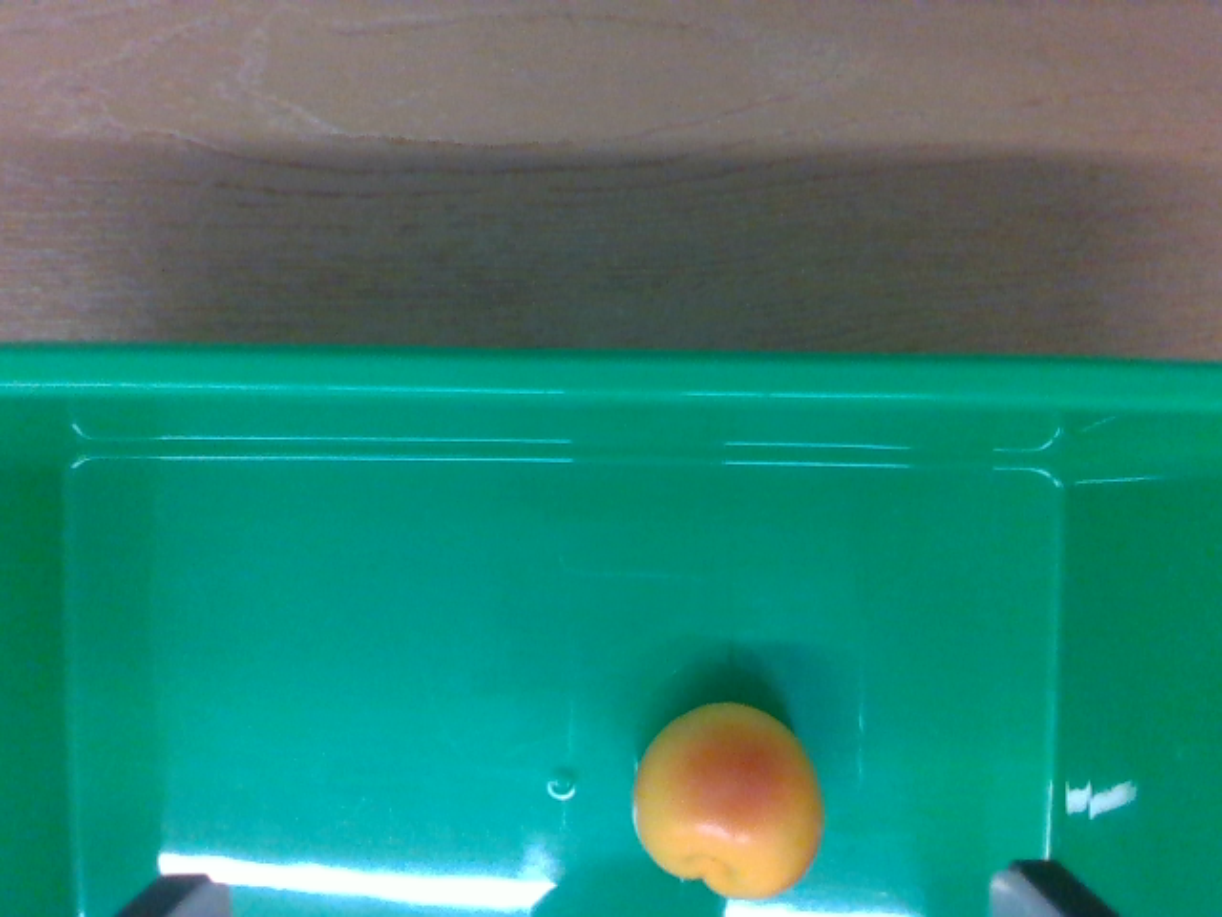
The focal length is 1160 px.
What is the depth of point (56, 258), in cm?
40.9
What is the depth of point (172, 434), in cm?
40.1
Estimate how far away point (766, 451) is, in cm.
40.7
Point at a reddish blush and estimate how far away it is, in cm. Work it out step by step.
Location: (728, 797)
Edge pixels: (690, 754), (777, 798)
Size in the image = sqrt((777 - 690)^2 + (798 - 754)^2) = 97 px
True size ≈ 3.0 cm
Depth = focal length * true size / size in the image = 1160 * 3.0 / 97 = 35.9 cm
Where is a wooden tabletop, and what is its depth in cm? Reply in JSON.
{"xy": [611, 153], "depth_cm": 40.3}
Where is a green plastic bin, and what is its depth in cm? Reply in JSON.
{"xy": [382, 631], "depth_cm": 41.3}
